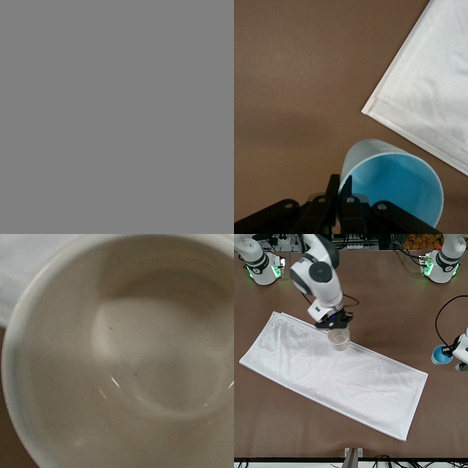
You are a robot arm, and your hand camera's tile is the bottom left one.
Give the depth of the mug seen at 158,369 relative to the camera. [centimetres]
21 cm

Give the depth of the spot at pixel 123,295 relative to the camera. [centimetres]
19 cm

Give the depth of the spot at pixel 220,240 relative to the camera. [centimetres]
12 cm

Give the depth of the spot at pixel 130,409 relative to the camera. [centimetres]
20 cm

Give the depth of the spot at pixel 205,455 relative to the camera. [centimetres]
16 cm

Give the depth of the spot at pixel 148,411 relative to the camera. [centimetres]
21 cm

